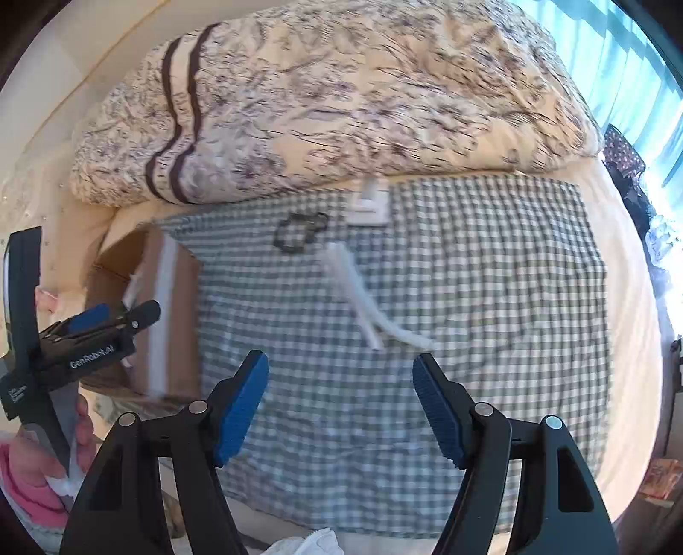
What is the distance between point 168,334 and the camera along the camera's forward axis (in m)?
0.33

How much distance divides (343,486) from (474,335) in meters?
0.25

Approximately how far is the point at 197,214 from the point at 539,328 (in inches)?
26.13

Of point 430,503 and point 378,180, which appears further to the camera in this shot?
point 378,180

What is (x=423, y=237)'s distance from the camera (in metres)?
0.34

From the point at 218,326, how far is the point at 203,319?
0.136 feet

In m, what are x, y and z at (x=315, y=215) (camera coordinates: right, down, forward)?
(-0.036, -0.116, 0.414)

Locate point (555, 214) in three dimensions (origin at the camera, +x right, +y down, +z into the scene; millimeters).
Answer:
(325, -110, 282)

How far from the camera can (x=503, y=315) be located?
275 mm

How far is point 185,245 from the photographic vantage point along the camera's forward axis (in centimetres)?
50.2

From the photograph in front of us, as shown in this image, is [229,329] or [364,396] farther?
[229,329]

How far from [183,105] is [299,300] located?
644 millimetres

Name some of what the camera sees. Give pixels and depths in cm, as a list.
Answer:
- checked cloth [427, 273]: 32.4 cm
- white packet [370, 204]: 38.7 cm
- patterned quilt [342, 94]: 37.9 cm

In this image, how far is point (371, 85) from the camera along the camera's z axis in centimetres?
36.7

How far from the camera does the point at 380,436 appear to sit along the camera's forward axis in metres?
0.27

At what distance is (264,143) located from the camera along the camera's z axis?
0.42 m

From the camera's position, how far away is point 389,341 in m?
0.31
